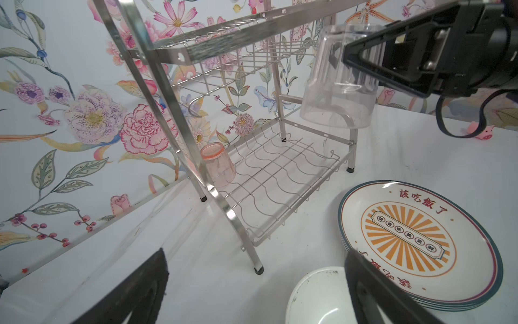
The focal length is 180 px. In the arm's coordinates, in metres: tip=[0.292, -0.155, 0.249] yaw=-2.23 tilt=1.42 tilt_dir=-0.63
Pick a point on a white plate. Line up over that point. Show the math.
White plate: at (418, 236)
Going straight down, the gripper lands: below the image
Gap right in the image: about 0.229 m
Gap up in the image: about 0.122 m
Image right, in the arm's axes = (cos(yaw), sin(yaw)) = (cos(-2.23), sin(-2.23)) = (-0.612, -0.790)
Image up, in the arm's axes = (-sin(yaw), cos(yaw)) = (0.790, -0.612)
Move = gap right * image right + gap up * image up = 0.229 * (-0.612, -0.790) + 0.122 * (0.790, -0.612) = (-0.044, -0.256) m
Target = tip + move = (0.292, -0.155) + (-0.044, -0.256) = (0.248, -0.411) m
Length of the move = sqrt((-0.044)^2 + (-0.256)^2) = 0.260 m
Lined up already (within 0.02 m)? 0.260 >= 0.02, so no
